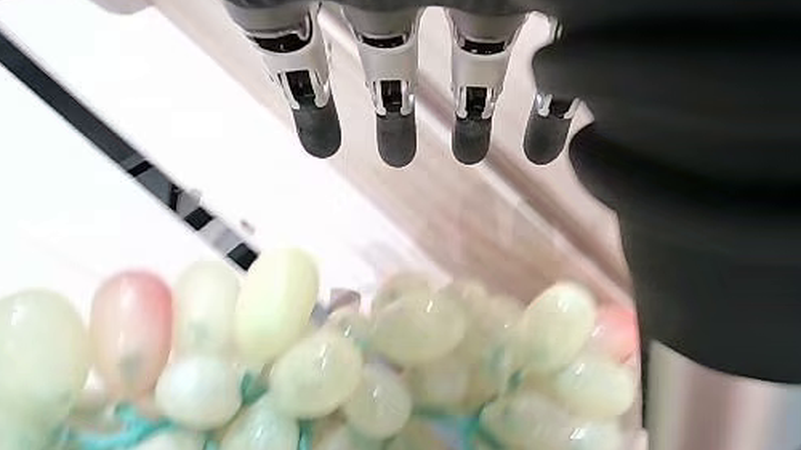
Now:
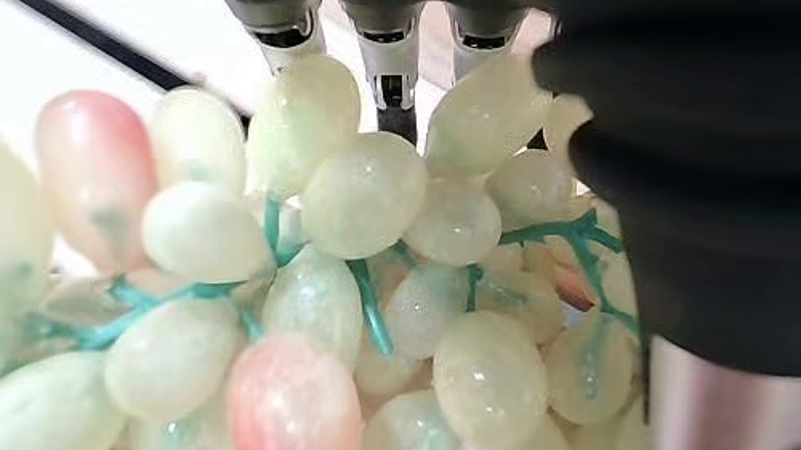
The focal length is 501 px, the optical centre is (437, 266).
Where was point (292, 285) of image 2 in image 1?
[251, 426]
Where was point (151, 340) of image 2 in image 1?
out of view
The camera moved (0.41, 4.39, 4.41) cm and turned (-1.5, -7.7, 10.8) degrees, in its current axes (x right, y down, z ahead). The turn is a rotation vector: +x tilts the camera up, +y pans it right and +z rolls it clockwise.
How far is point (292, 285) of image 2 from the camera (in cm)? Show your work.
Match in image 1: (251, 426)
Lens distortion: small
Without the rotation = (251, 426) rotated by (1.5, 7.7, -10.8) degrees = (355, 431)
Shift in y = 431 - 285 = 146 px
Pixels from centre = 431 - 266 = 165 px
Depth = (focal length * move down - pixels from centre * move ahead) / shift = (501 * 4.39 - 165 * 4.41) / 146 = (2199.39 - 727.65) / 146 = 1471.74 / 146 = 10.1 cm
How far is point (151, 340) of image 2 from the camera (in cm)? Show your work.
Match in image 1: out of view, so can't triangulate
Estimated depth ≈ 8.7 cm
